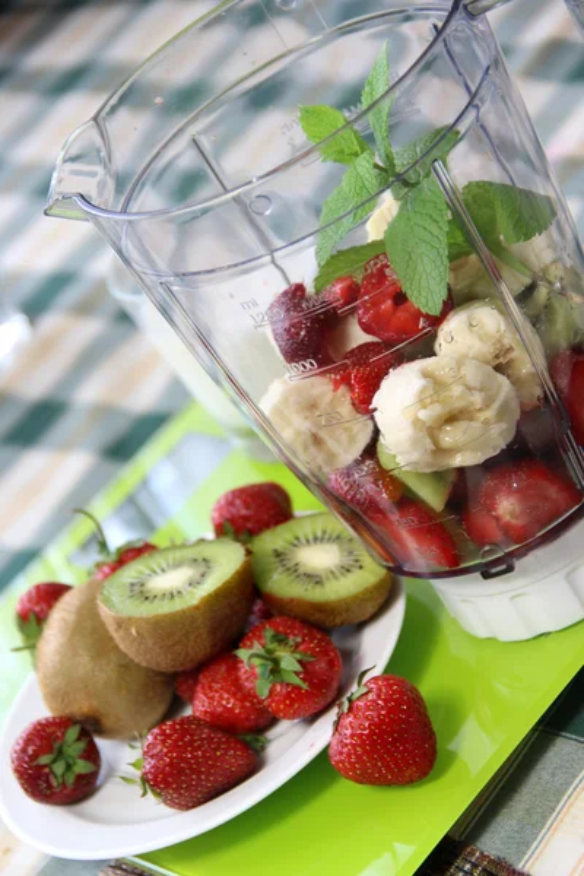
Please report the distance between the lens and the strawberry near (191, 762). 60 centimetres
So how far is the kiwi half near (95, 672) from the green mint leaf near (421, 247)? 20 centimetres
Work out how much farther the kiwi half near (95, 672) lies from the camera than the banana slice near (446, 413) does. 10 centimetres
